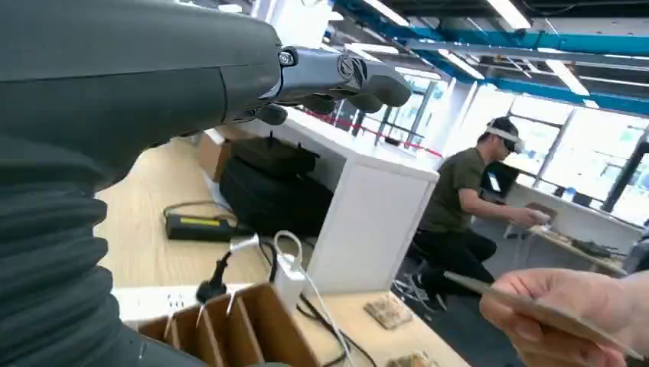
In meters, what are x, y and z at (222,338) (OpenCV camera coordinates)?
(-0.086, 0.122, 0.259)

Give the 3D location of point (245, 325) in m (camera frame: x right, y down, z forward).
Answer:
(-0.062, 0.102, 0.238)

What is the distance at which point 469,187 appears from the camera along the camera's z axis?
166.2cm

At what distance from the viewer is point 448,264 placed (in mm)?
1743

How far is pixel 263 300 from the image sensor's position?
0.26m

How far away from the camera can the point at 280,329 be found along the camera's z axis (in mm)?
239

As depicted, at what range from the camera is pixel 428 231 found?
5.955ft

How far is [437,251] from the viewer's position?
1765 millimetres

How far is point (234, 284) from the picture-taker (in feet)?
1.61

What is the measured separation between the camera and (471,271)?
1.70 metres

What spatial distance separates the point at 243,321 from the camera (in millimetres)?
240
